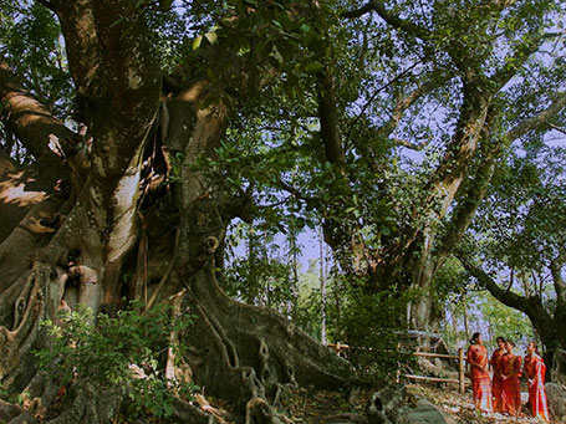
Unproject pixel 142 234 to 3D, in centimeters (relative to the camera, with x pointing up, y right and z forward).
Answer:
(-27, -171, 642)

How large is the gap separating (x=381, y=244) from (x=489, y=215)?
6296 mm

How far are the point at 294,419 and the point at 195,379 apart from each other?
1.29 metres

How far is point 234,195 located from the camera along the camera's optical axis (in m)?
7.06

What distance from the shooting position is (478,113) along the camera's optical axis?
32.4 feet

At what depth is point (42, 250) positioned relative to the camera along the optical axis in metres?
5.81

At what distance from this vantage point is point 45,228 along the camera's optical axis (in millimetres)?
6247

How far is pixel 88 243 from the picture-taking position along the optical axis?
5.98 m

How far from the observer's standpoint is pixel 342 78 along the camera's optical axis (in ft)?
30.5

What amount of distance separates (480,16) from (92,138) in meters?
6.69

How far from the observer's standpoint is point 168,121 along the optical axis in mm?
6875

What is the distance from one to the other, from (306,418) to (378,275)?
4.13 meters

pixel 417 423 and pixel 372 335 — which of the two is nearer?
pixel 417 423

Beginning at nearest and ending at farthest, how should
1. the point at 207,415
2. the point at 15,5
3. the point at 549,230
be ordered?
the point at 207,415 < the point at 15,5 < the point at 549,230

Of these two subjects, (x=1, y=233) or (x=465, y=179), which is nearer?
(x=1, y=233)

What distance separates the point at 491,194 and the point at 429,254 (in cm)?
593

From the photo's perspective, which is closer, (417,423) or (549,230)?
(417,423)

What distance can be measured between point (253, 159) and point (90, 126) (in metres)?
1.67

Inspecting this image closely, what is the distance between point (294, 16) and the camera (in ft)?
23.9

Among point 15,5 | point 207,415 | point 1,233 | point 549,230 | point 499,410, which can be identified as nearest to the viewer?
point 207,415

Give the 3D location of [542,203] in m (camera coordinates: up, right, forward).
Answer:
(0.25, 7.27, 14.34)

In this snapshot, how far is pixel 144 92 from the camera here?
14.9 feet

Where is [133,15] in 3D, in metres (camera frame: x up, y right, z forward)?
(1.45, -1.09, 3.85)
